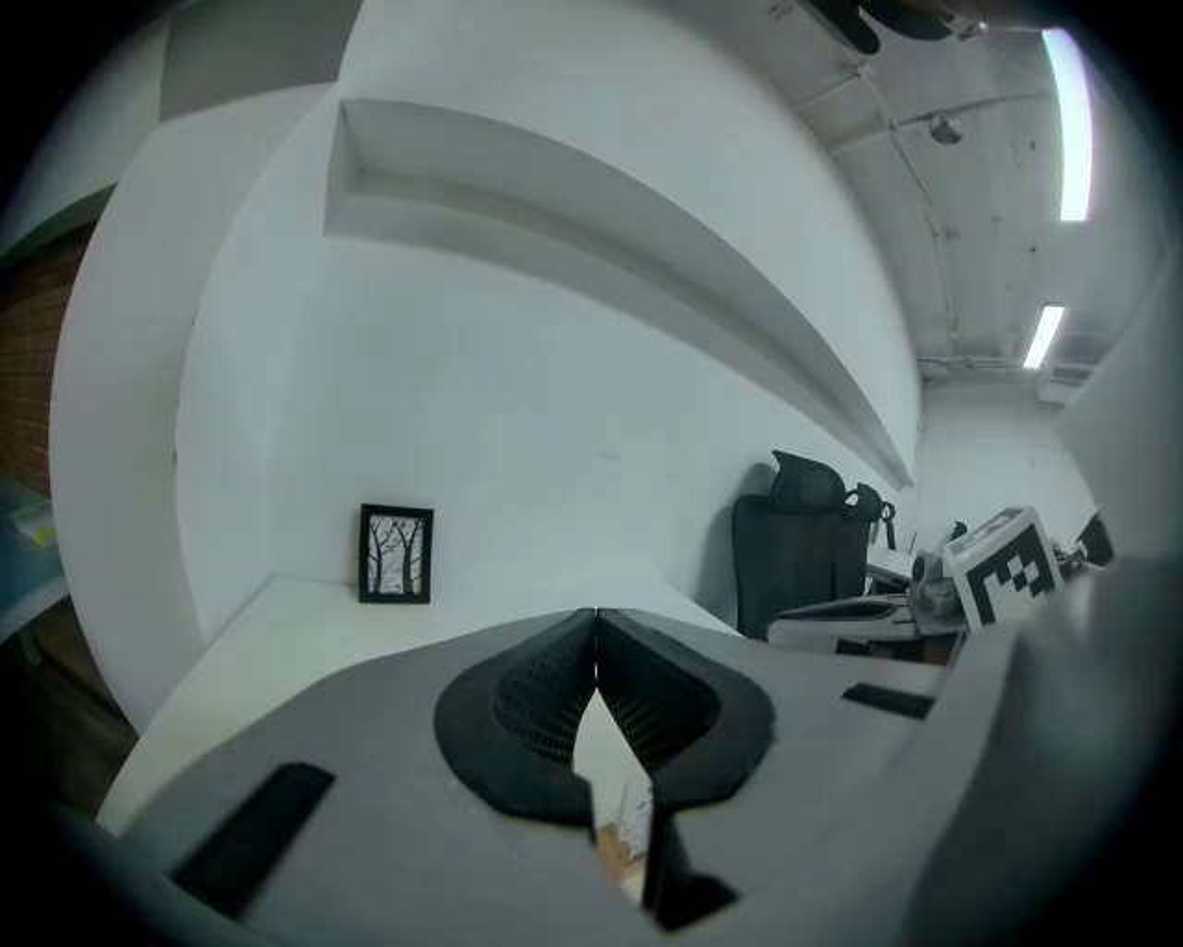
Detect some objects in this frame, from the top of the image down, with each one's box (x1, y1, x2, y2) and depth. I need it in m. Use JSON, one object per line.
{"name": "black mesh office chair", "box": [732, 451, 915, 653], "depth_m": 0.721}
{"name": "black framed tree picture", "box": [359, 505, 434, 603], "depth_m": 0.363}

